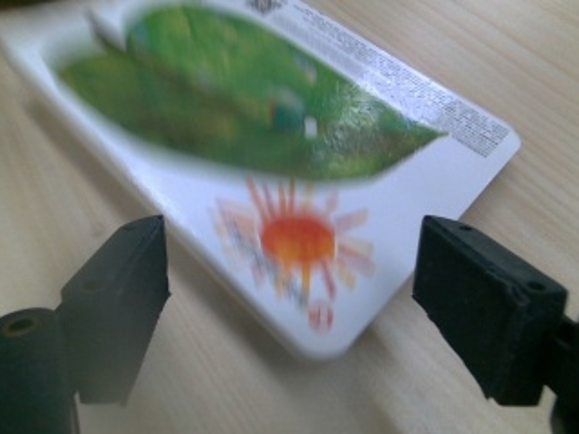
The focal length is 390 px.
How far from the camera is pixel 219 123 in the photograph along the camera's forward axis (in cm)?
15.3

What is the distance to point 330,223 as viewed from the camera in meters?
0.138

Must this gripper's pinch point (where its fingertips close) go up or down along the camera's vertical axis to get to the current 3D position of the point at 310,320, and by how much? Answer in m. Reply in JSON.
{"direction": "down", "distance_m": 0.026}

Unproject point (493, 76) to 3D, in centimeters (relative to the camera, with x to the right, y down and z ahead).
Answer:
(9.6, -6.7, 19.4)

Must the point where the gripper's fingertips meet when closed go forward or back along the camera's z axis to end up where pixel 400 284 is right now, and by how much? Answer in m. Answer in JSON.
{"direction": "forward", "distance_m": 0.019}

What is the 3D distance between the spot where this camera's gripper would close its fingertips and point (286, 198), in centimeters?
3.1

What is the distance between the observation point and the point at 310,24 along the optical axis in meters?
0.187

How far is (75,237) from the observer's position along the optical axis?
0.469 feet

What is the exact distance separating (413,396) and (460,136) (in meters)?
0.100

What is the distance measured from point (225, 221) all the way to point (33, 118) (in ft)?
0.371

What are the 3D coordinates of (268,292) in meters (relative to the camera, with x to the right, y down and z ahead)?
(-0.007, 0.024, 0.125)

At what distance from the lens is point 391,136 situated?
158 millimetres

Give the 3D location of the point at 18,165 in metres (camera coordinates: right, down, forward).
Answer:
(-0.116, -0.022, 0.158)

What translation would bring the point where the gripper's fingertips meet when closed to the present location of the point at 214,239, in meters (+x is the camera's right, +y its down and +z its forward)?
(-0.024, 0.001, 0.017)

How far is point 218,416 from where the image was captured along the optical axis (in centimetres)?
11.7

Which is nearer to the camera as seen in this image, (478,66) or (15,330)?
(15,330)

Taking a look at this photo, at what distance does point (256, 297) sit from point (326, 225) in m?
0.035

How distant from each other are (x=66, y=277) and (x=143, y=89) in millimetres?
80

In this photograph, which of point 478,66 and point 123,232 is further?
point 478,66

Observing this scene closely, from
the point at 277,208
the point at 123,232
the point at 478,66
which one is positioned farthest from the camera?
the point at 478,66

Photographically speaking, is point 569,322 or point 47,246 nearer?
point 569,322

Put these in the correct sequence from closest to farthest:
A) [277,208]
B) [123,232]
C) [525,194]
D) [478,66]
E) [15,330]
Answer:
[15,330]
[123,232]
[277,208]
[525,194]
[478,66]

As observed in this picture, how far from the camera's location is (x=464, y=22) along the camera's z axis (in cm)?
21.4

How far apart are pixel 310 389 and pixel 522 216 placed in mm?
104

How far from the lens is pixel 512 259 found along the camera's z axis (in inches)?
3.11

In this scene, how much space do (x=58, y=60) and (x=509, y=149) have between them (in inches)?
7.42

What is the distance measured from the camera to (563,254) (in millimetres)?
150
